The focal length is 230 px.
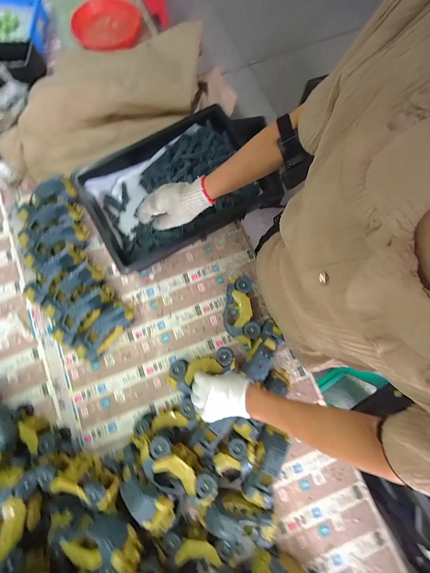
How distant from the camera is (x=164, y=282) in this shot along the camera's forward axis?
0.643m

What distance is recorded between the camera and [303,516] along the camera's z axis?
525mm

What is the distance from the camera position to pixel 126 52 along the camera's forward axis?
2.207ft

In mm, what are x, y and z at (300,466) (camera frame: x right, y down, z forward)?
(200, 419, 541)

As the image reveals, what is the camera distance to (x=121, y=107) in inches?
25.40

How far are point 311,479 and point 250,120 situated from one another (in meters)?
1.595

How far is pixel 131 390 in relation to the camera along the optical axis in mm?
583

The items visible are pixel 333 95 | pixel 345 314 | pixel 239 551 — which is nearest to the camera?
pixel 345 314

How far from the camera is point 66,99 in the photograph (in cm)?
62.0

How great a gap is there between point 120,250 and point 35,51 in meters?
0.666

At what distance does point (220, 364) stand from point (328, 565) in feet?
1.621

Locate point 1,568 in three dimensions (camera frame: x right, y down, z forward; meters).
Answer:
(-0.357, 0.473, 0.390)

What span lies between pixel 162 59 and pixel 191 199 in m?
0.557

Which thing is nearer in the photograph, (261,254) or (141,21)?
(261,254)

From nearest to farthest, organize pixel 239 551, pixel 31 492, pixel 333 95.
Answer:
pixel 333 95, pixel 31 492, pixel 239 551

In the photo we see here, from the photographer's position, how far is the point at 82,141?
0.658 m

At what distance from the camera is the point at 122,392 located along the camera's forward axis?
0.582 metres

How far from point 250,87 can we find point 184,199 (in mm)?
1580

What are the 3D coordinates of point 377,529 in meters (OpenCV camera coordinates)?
(0.362, 0.541, 0.517)

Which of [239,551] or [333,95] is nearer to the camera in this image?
[333,95]

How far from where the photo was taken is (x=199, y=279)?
2.106ft

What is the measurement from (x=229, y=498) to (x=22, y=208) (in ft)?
2.800

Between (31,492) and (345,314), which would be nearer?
(345,314)
